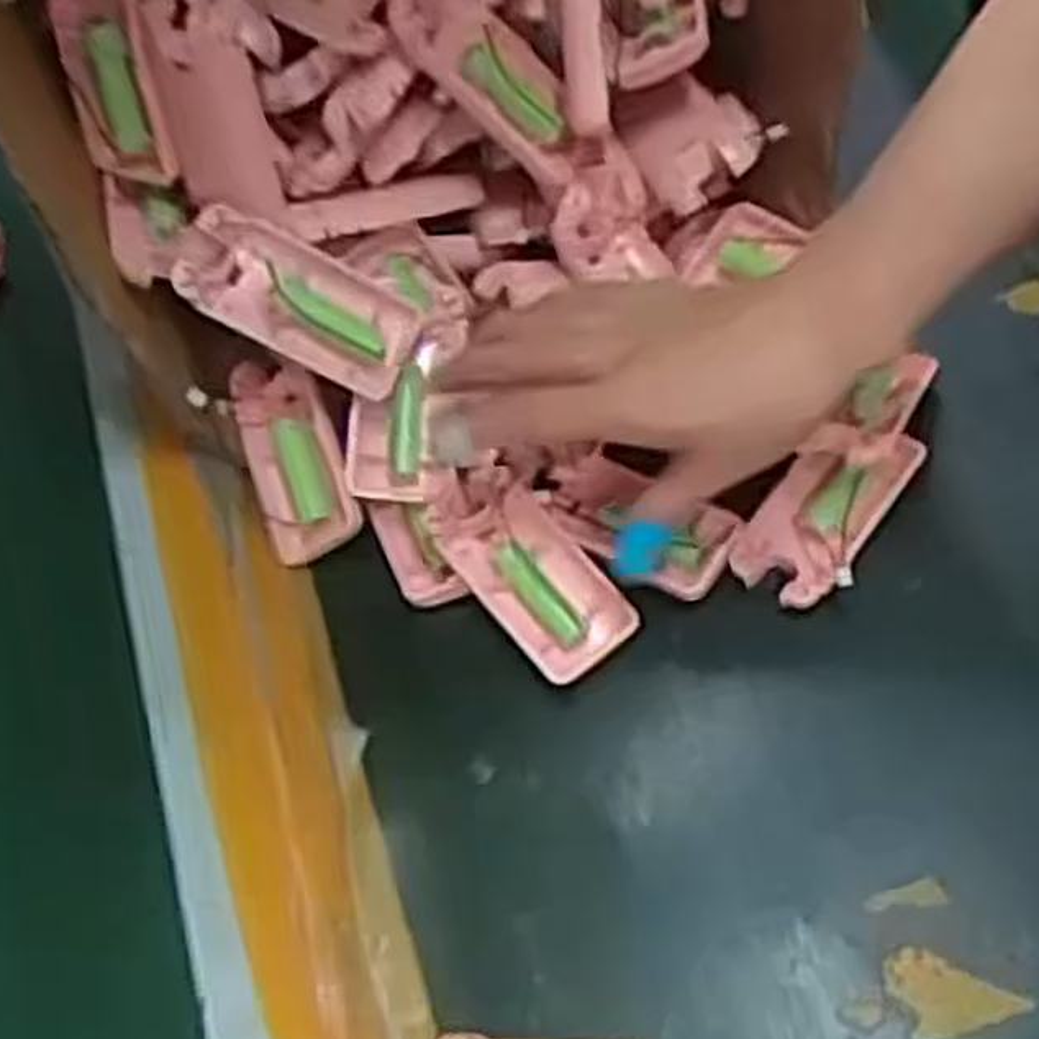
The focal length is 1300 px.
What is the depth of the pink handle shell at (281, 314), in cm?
53.3
